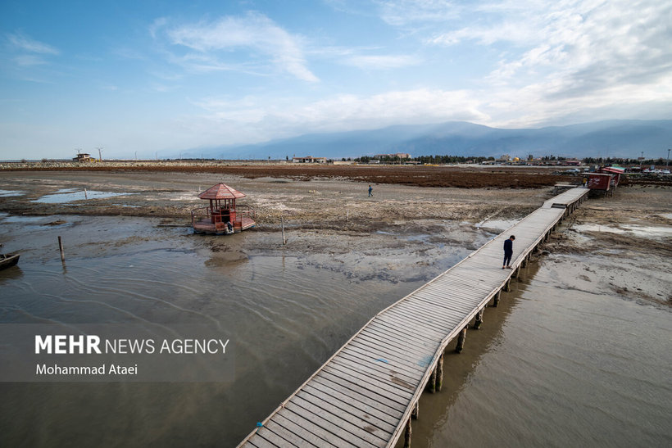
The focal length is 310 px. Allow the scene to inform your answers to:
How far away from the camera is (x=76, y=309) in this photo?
1179 cm

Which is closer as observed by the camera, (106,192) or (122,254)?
(122,254)

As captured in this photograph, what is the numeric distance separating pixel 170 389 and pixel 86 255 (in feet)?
46.7

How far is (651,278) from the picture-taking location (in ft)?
49.3

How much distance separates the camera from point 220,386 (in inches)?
325

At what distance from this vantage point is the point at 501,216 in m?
30.1

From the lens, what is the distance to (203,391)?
26.5ft

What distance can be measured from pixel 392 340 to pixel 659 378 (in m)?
7.43

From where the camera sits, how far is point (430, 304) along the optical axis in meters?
11.0

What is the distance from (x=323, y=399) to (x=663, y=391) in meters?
9.03

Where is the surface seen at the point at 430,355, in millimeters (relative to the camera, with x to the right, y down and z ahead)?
(2476, 3429, 8109)

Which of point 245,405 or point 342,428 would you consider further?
point 245,405

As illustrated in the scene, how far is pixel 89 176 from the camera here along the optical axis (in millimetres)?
73438

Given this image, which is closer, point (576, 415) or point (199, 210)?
point (576, 415)

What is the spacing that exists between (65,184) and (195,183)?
21205 mm

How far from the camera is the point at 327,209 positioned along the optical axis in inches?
1294

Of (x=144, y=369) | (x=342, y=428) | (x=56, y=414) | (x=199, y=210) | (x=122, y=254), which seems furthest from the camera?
(x=199, y=210)

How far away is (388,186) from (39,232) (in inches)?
1895

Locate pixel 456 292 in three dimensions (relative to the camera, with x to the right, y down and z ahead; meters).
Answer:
(4.62, 2.63, 11.86)

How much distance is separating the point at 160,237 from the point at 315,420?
19.9 metres

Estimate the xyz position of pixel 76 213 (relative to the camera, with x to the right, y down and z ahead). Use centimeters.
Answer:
(-2490, -102, 2977)

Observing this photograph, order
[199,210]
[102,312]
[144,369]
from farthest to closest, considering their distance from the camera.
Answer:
[199,210] > [102,312] > [144,369]

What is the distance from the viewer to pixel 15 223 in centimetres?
2592
